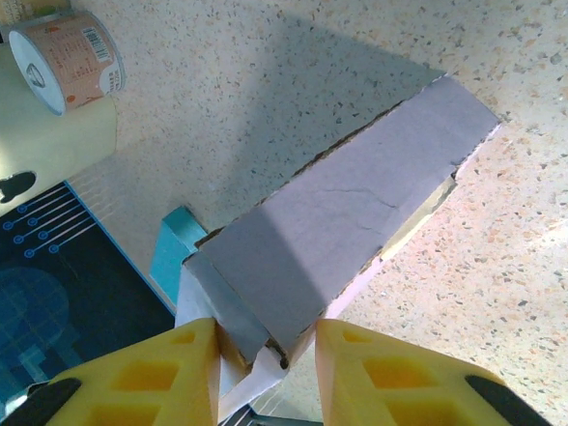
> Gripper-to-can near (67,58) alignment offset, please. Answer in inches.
left: 6.5, then up: 1.5
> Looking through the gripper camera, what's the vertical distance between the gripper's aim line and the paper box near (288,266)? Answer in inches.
up: 0.7
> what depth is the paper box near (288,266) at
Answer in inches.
3.6
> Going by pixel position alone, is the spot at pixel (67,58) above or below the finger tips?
above
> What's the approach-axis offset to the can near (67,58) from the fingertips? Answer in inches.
10.1
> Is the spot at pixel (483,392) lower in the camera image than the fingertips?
yes
